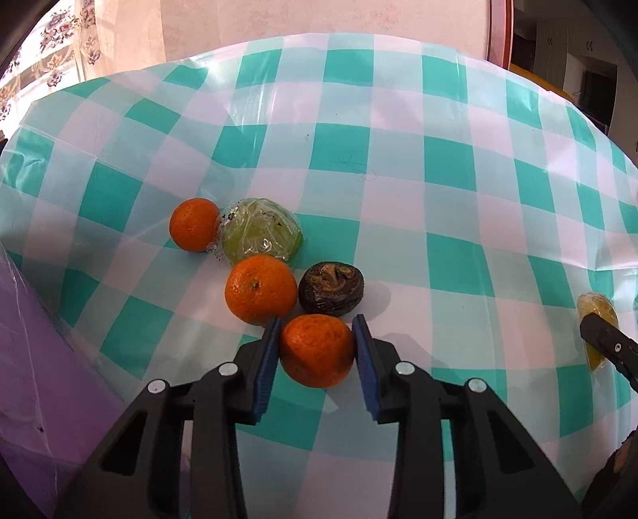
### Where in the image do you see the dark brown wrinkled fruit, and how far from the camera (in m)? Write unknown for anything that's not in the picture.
(330, 293), 0.138 m

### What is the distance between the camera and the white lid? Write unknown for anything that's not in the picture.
unknown

